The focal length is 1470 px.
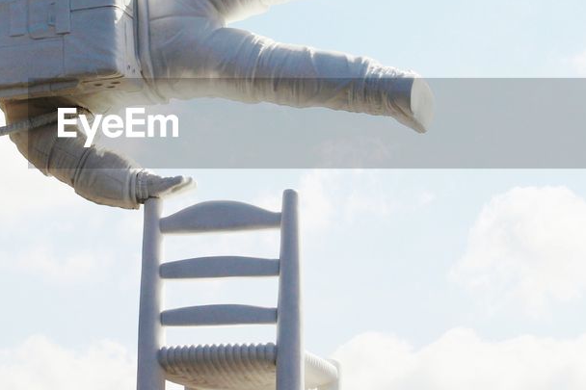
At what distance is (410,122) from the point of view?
9646 millimetres

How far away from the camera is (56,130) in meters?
10.5

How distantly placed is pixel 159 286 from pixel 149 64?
1.54 m

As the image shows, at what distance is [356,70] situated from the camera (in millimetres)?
9633

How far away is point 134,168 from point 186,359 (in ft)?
4.69

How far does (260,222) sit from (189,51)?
128cm

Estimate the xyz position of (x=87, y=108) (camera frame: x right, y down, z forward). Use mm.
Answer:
(-1483, -624, 10550)

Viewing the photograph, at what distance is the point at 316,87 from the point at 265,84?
15.4 inches

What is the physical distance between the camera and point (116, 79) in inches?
394

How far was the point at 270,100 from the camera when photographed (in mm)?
10018

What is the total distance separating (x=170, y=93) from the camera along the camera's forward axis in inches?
408

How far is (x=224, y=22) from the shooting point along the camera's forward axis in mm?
10325

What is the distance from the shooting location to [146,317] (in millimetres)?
10076

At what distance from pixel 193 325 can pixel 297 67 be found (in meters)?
1.88

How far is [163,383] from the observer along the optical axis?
10011 mm

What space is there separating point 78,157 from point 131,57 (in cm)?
85

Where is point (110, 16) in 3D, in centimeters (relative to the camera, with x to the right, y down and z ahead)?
(-124, -121, 995)

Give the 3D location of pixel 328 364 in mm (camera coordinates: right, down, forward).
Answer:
(251, 1221, 10719)
